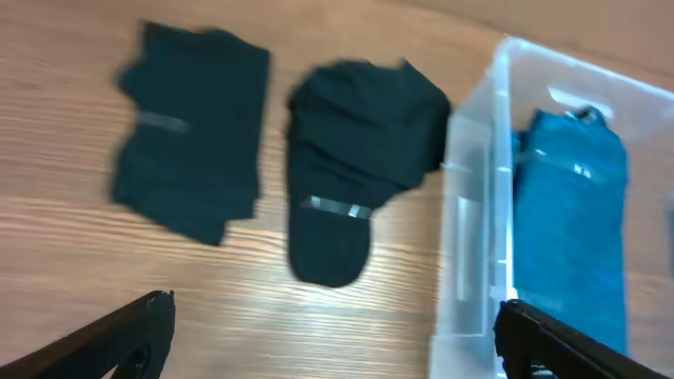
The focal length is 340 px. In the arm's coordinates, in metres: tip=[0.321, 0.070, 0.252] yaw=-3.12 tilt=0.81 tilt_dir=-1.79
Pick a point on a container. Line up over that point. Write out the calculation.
Container: pixel (537, 79)
Going straight down, the gripper lands at: (269, 307)
Offset right in the image ≈ 0.267 m
Offset up in the image ≈ 0.242 m
Image right, in the arm's axes = (cos(yaw), sin(yaw)) = (cos(-3.12), sin(-3.12)) = (-1.000, -0.022)
Image up, in the arm's axes = (-sin(yaw), cos(yaw)) = (0.022, -1.000)
Move = offset right · image right + offset up · image up = 0.267 · (-1.000, -0.022) + 0.242 · (0.022, -1.000) = (-0.262, -0.248) m
New position = tip + move = (0.321, 0.070) + (-0.262, -0.248) = (0.059, -0.178) m
Length of the move = √((-0.262)² + (-0.248)²) = 0.361 m
Lined up already (within 0.02 m)? 0.361 ≥ 0.02, so no
